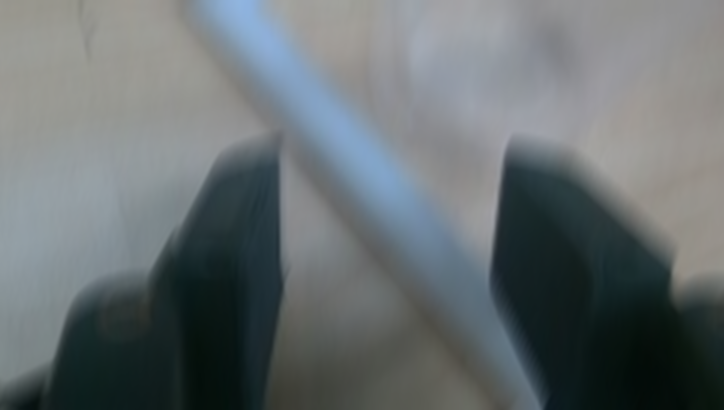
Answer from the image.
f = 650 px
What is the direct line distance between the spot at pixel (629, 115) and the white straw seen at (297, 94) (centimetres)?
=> 7.3 centimetres
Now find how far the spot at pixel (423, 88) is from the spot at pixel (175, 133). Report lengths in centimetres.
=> 5.2 centimetres
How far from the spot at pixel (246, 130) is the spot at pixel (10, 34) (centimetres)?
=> 5.4 centimetres
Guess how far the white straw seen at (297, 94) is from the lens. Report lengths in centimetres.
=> 12.3 centimetres
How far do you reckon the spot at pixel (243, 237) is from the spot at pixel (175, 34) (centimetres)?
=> 7.6 centimetres
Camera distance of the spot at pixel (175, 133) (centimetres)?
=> 12.7 centimetres
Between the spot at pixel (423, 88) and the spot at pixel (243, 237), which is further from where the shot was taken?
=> the spot at pixel (423, 88)
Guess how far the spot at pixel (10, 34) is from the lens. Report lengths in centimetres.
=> 13.0 centimetres
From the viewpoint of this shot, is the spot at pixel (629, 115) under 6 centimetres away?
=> nope
